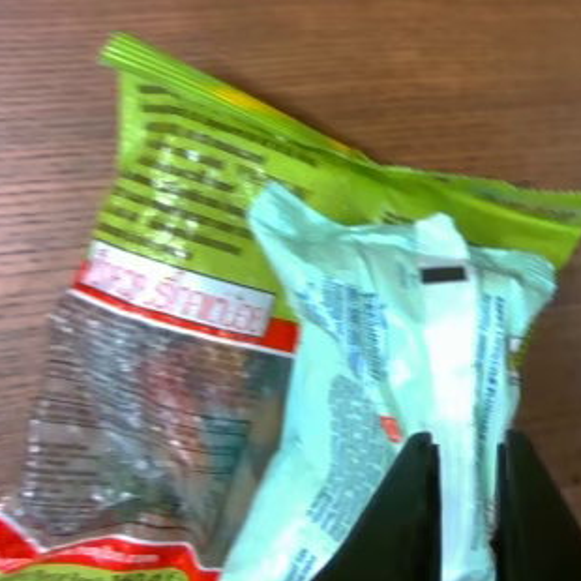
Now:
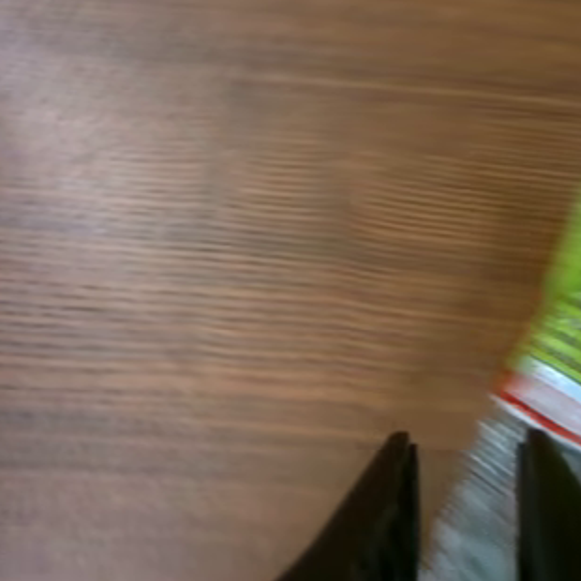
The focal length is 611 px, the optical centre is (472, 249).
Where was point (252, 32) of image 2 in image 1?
out of view
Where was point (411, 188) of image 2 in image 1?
out of view
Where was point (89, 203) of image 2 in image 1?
out of view
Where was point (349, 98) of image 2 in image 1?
out of view
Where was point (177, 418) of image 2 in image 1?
out of view
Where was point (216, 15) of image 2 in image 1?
out of view
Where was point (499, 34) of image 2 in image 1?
out of view
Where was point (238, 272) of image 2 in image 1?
out of view
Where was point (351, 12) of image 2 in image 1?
out of view
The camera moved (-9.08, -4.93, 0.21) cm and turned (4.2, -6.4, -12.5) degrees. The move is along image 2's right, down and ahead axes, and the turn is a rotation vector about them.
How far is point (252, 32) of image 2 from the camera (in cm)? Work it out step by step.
Same point in image 1: out of view, so can't triangulate
Estimated depth ≈ 18.2 cm
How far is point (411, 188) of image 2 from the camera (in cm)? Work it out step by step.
Same point in image 1: out of view, so can't triangulate
Estimated depth ≈ 18.7 cm
